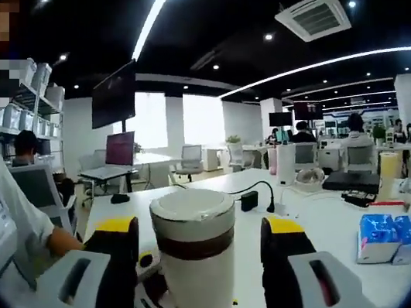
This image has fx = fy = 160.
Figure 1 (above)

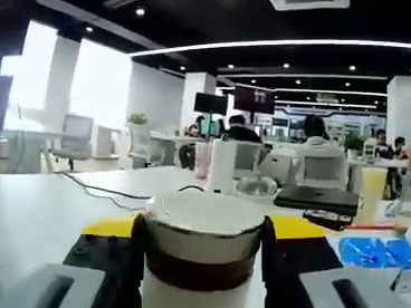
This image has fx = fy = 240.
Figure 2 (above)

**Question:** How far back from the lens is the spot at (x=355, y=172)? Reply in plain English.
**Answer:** The picture puts the spot at (x=355, y=172) at a depth of 226.1 cm.

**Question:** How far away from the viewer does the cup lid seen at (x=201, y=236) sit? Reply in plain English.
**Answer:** The camera is separated from the cup lid seen at (x=201, y=236) by 8.9 cm.

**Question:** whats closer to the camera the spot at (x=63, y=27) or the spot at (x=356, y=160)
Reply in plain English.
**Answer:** Checking the spot at (x=63, y=27) against the spot at (x=356, y=160), the one with less depth is the spot at (x=356, y=160).

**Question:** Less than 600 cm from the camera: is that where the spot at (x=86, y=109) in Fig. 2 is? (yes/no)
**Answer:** yes

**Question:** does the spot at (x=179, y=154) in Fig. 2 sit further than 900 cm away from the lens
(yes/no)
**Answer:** no

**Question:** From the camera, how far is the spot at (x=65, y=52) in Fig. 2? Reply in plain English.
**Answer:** The estimated depth of the spot at (x=65, y=52) in Fig. 2 from the camera is 394.7 cm.

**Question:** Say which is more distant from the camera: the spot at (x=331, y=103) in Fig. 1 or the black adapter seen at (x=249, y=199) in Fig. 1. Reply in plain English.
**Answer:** Of the spot at (x=331, y=103) in Fig. 1 and the black adapter seen at (x=249, y=199) in Fig. 1, the one sitting further away is the spot at (x=331, y=103) in Fig. 1.

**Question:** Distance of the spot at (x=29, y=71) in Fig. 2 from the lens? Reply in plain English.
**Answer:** The distance from the camera to the spot at (x=29, y=71) in Fig. 2 is 330.6 cm.

